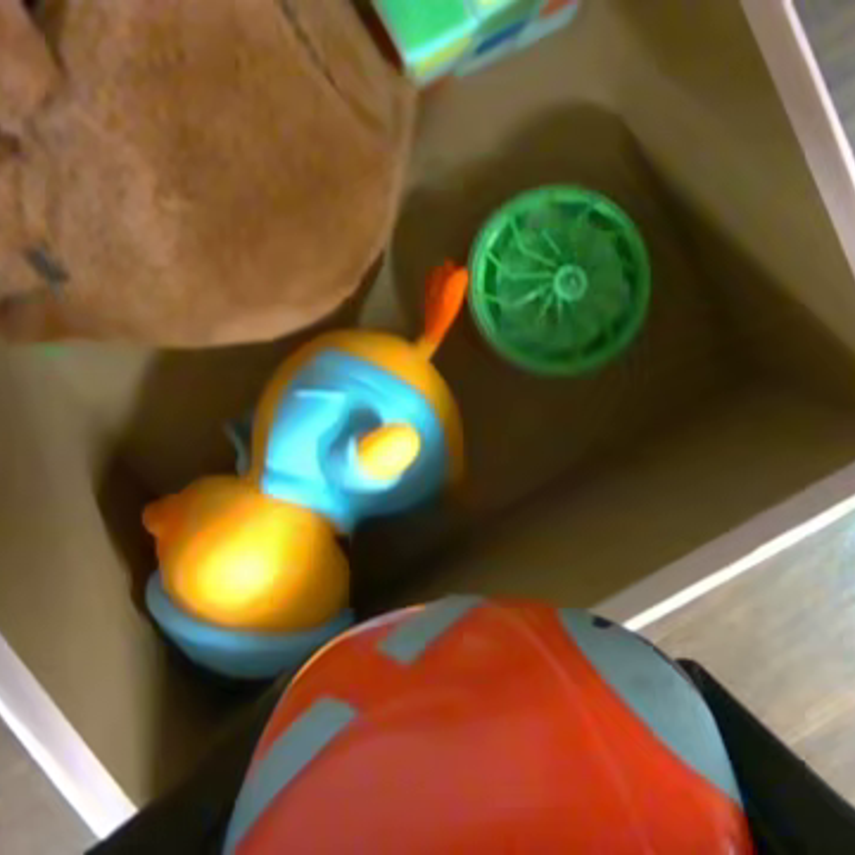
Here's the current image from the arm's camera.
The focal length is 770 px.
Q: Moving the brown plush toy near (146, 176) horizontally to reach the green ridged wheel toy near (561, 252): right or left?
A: right
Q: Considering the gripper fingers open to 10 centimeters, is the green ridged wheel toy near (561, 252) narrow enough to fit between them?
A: yes
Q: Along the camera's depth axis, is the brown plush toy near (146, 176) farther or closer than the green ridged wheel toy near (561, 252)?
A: closer
